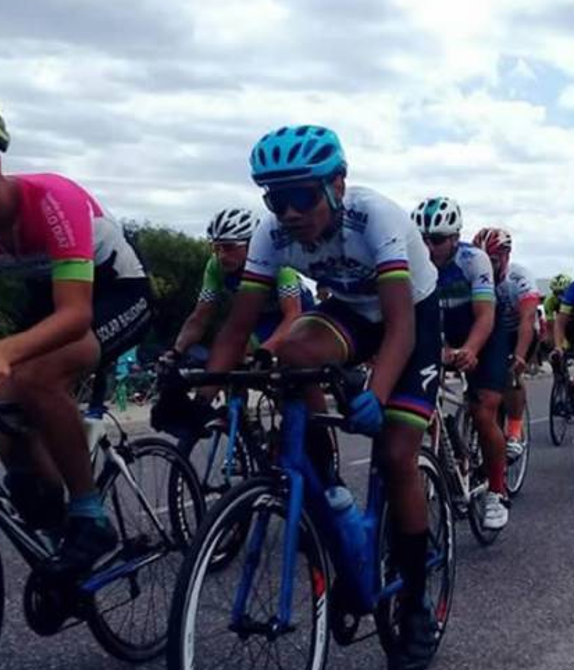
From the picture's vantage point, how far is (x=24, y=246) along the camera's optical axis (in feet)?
14.4

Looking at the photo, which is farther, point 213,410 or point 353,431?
point 213,410

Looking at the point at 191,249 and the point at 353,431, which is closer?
the point at 353,431

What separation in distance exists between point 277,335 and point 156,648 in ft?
4.65

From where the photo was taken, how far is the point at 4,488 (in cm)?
436

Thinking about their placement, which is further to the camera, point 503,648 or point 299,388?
point 503,648

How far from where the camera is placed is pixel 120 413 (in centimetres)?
1915

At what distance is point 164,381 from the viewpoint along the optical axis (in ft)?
14.5

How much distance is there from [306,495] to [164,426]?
1539mm

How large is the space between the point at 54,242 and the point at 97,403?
1.25 meters

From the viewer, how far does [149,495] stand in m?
5.37

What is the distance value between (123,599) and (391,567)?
108 centimetres

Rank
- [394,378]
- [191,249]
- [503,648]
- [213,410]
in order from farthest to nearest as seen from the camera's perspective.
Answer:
[191,249]
[213,410]
[503,648]
[394,378]

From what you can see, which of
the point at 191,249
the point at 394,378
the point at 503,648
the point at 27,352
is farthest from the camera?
the point at 191,249

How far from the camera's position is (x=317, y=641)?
4236 millimetres

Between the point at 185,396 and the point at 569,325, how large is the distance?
9.92 m

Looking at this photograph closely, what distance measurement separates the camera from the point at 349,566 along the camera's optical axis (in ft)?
14.6

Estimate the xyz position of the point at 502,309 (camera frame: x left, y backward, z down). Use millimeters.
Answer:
(-1611, -9476, -191)

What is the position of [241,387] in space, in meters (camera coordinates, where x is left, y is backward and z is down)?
(0.15, -4.17, 0.17)

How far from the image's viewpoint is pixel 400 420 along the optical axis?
4831 millimetres

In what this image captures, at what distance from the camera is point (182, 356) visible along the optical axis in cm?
714

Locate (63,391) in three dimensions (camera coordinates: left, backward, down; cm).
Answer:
(78, -446, 20)

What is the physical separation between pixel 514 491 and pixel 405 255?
6086 millimetres
